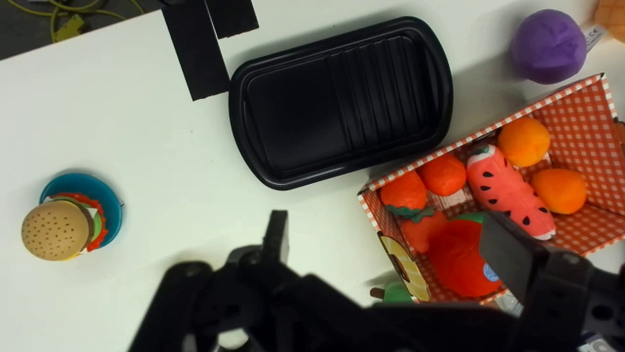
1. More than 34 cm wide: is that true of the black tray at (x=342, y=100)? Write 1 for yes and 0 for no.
0
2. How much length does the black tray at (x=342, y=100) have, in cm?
Approximately 26.0 cm.
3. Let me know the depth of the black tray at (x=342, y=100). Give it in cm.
43.9 cm or so.
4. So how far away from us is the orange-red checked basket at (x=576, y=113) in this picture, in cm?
It's about 39.6 cm away.
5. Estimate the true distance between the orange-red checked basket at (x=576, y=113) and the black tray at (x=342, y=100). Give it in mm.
approx 260 mm
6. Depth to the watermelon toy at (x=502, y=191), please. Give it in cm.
Maybe 41.6 cm.
